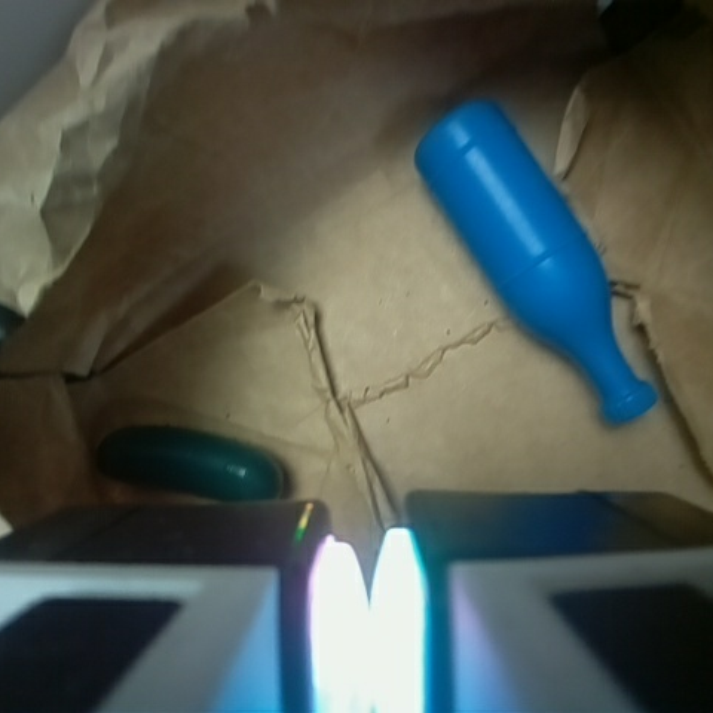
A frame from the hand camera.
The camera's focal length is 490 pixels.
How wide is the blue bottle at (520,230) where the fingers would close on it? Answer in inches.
1.2

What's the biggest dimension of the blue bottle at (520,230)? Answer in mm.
111

